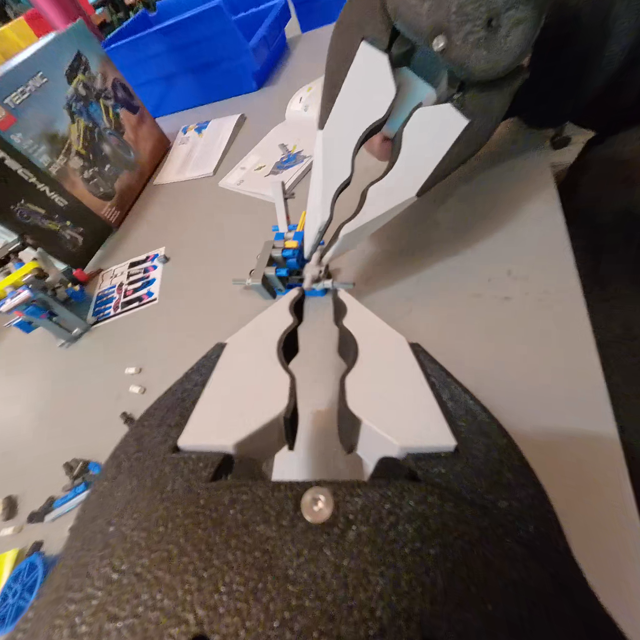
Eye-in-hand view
### Estimate the distance between the camera and the plain grey counter seen at (485,311). Tell me briefly.
I'd estimate 0.166 m.

### Of the open instruction booklet seen at (266,162) and the surface at (237,291), is the latter farther from the camera? Reply YES or NO.
NO

### Range to the sticker sheet seen at (126,285)? Tell me briefly.
Its depth is about 0.280 m.

### Could you figure out which of the surface at (561,149) and the surface at (254,579) is farther away? Tell me briefly.
Farther: the surface at (561,149)

### Estimate the distance between the camera and the surface at (264,57). Tell me briefly.
About 0.428 m.

